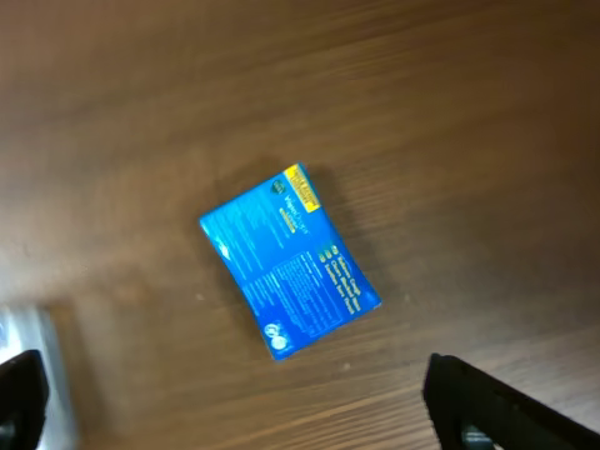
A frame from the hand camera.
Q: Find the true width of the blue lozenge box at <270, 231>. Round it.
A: Around 7cm, I'd say.
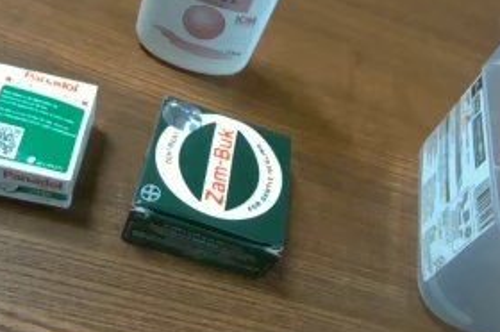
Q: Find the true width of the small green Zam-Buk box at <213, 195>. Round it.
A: Around 6cm, I'd say.
